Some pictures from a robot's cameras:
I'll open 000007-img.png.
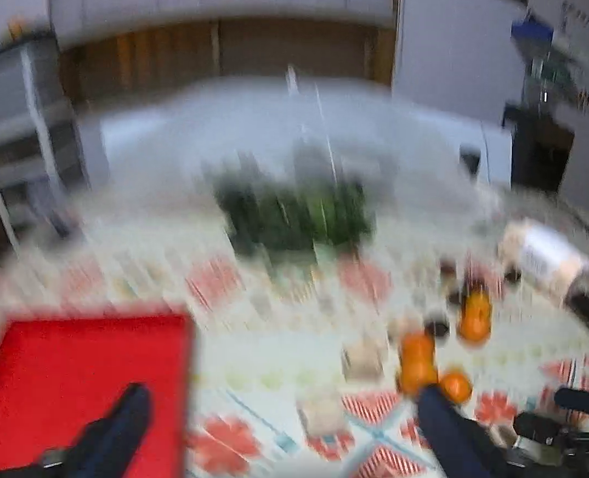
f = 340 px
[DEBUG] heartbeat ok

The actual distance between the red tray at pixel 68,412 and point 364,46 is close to 167.7 cm.
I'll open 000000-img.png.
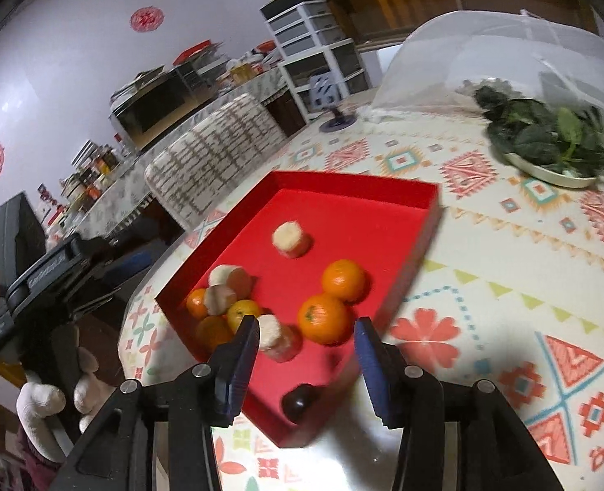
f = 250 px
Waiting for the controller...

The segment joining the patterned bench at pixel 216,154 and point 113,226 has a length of 73.3 cm.
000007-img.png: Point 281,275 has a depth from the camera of 40.4 cm.
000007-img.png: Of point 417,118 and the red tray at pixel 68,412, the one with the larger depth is point 417,118.
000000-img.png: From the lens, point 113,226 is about 93.0 cm away.
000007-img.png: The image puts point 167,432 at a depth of 21.9 cm.
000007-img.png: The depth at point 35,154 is 108.5 cm.
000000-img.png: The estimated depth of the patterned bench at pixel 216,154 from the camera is 61.3 cm.
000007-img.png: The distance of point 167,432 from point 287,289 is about 20.8 cm.
